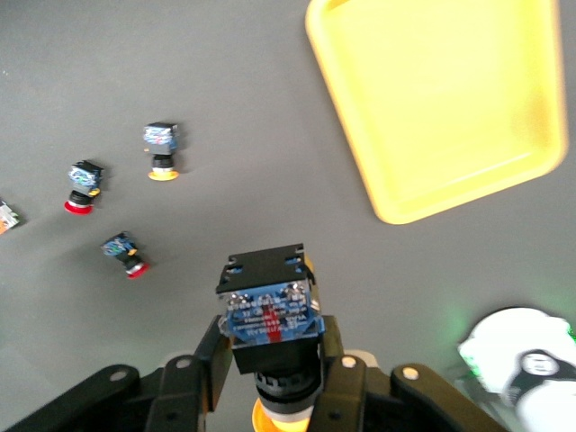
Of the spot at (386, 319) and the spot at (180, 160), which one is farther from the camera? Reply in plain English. Between the spot at (180, 160) and the spot at (386, 319), the greater distance from the camera belongs to the spot at (386, 319).
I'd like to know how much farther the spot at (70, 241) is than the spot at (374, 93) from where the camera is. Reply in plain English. The depth of the spot at (70, 241) exceeds that of the spot at (374, 93) by 5 inches.
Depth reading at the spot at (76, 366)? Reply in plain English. The depth of the spot at (76, 366) is 29 inches.
